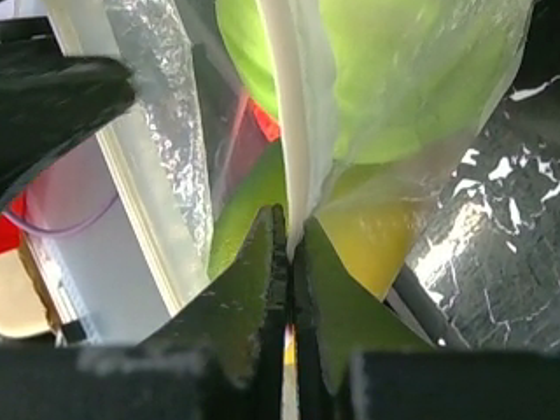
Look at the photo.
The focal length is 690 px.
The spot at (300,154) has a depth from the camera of 13 cm.
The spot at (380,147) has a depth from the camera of 17 cm.
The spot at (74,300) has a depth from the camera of 88 cm.
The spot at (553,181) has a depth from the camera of 28 cm.
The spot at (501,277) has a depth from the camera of 32 cm.
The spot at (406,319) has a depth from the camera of 39 cm.
